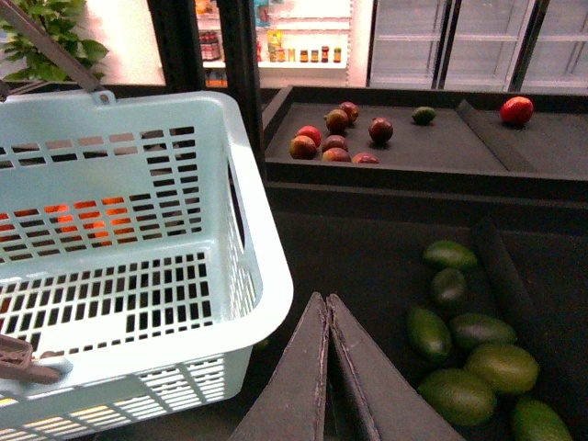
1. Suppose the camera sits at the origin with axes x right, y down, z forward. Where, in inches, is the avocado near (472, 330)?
(10.2, 6.1, 20.8)
